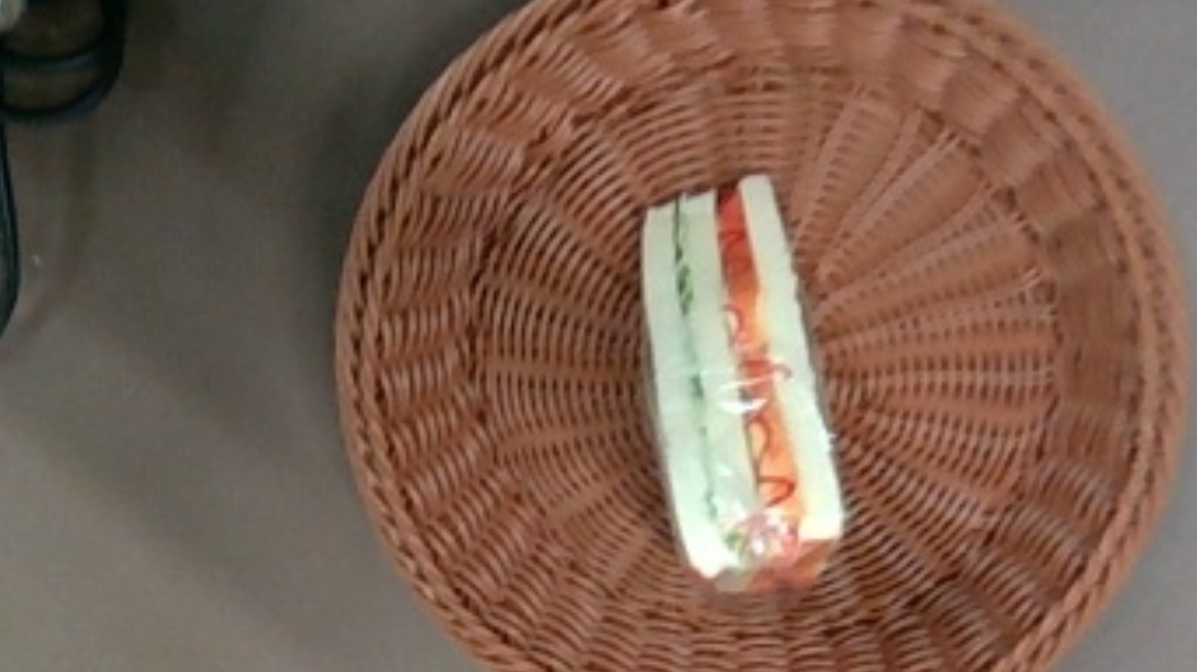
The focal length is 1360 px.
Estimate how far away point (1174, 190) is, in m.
0.49
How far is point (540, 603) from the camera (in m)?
0.52
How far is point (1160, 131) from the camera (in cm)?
48.2
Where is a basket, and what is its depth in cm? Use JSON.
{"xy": [1020, 257], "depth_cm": 48.6}
